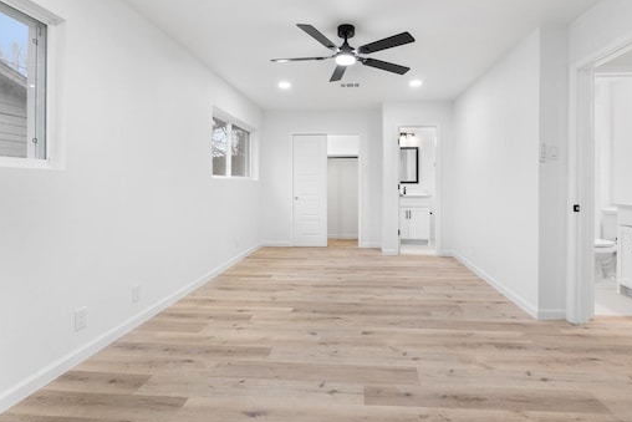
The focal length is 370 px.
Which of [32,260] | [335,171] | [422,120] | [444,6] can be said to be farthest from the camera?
[335,171]

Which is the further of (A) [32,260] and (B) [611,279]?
(B) [611,279]

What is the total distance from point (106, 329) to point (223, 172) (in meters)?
2.81

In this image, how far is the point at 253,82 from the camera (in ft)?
15.9

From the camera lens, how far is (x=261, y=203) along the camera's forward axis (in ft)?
22.3

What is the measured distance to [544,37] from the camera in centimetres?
283

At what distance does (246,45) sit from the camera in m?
3.51

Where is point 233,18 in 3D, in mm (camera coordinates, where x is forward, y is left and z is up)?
(2939, 660, 1557)

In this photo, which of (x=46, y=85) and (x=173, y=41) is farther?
(x=173, y=41)

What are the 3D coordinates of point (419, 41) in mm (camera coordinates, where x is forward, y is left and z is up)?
(3277, -974, 1587)

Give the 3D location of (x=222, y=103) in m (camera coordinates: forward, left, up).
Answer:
(4.70, 1.18, 1.37)

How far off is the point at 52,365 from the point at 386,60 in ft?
12.1

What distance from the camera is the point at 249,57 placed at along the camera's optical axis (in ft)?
12.6

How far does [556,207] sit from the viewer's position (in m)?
2.91

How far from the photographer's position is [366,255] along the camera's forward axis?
5860 mm

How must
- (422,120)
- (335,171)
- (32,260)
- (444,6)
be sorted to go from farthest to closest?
(335,171), (422,120), (444,6), (32,260)

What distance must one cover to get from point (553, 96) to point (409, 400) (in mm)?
2610

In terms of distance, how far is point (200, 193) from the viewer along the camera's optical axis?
412 centimetres

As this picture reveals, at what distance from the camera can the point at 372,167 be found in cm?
654

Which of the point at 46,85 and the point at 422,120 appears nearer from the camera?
the point at 46,85

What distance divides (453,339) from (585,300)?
3.97 feet

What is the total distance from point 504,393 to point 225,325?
2.03 metres

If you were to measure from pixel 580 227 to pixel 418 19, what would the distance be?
83.3 inches
